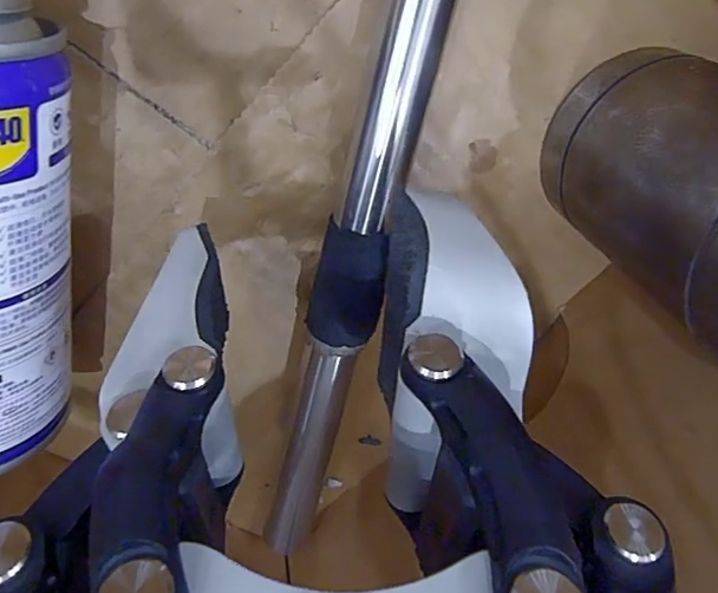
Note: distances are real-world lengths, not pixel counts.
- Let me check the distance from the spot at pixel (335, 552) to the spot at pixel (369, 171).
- about 14.4 cm
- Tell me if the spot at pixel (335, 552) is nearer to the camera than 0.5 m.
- yes
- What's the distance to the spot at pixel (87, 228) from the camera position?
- about 14.3 cm
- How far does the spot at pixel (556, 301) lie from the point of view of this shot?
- about 18.5 cm
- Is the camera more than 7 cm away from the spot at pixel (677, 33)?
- yes
